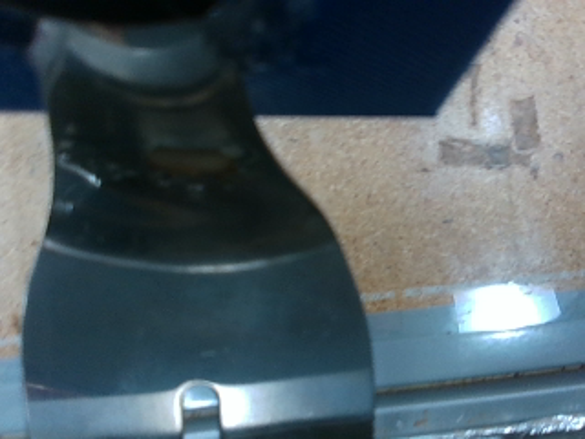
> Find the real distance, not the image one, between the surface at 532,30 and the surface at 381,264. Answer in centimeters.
12.7 cm
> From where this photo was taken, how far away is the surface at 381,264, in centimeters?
25.0 cm
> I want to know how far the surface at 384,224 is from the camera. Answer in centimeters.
25.1 cm
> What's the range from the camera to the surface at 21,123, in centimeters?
25.5 cm
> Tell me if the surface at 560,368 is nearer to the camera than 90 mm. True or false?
False
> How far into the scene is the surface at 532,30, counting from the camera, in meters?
0.257 m
